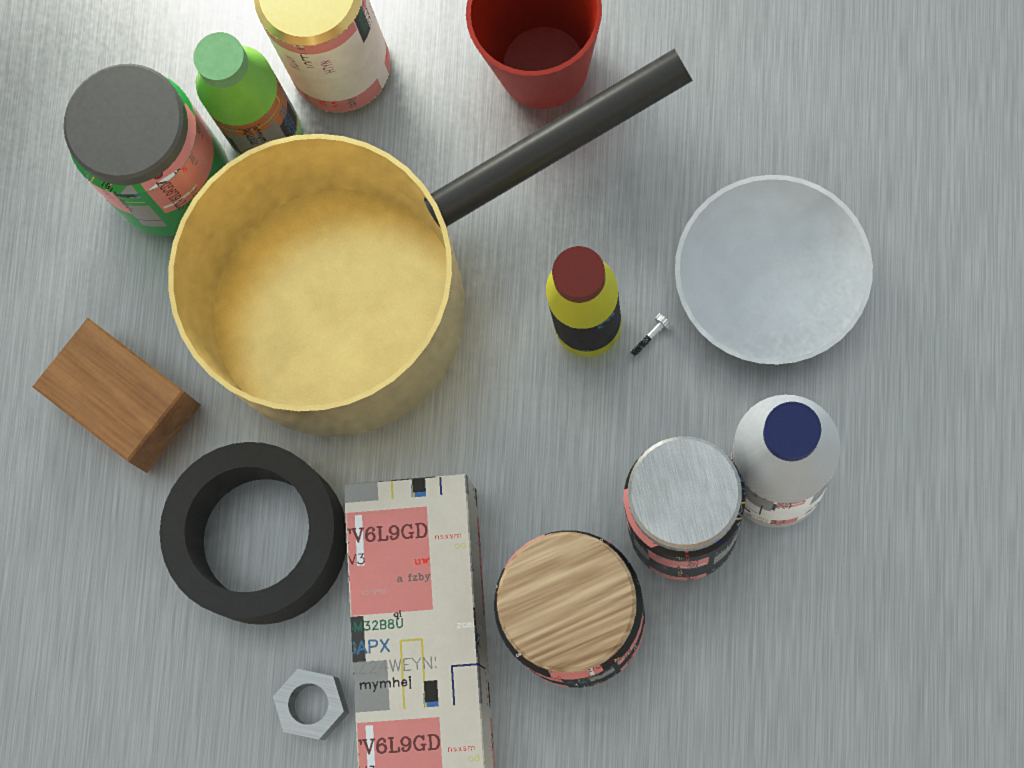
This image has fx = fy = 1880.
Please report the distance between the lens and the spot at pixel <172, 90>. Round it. 112 centimeters
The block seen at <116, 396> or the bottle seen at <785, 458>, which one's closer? the bottle
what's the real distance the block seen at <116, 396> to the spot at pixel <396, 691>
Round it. 26 centimeters
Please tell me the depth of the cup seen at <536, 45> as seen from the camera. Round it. 123 centimeters
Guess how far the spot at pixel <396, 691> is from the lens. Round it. 109 centimeters
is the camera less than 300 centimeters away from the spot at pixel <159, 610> yes
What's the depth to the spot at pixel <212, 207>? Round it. 115 centimeters
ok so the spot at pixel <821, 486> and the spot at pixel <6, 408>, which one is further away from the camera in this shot the spot at pixel <6, 408>
